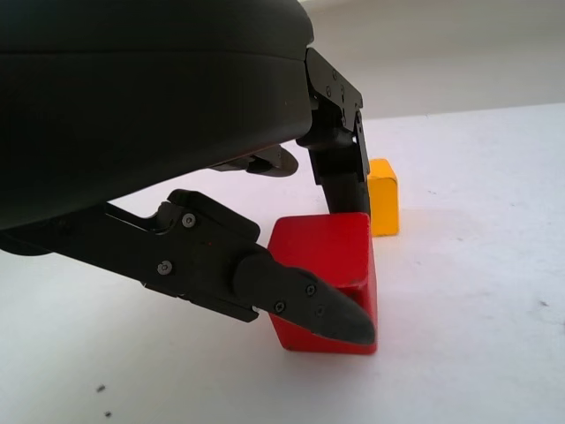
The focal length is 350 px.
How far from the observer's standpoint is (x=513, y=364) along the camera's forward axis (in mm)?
150

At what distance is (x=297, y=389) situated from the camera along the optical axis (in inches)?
6.21

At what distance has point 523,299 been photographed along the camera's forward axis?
0.606 feet

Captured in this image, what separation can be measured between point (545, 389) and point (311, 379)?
95mm

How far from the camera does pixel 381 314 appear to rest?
19.4cm

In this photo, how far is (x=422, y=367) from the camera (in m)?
0.16

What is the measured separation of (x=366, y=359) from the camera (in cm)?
16.7

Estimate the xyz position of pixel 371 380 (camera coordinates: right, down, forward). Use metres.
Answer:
(0.040, 0.077, 0.156)

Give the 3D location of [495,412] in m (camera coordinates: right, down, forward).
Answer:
(0.082, 0.078, 0.132)

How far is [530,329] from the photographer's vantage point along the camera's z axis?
0.545ft

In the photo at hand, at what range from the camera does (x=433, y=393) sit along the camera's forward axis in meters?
0.14

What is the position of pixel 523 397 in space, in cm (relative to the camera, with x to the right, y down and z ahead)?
(9.6, 7.5, 13.6)

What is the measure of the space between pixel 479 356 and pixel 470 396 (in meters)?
0.02

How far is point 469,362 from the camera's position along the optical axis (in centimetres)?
15.5
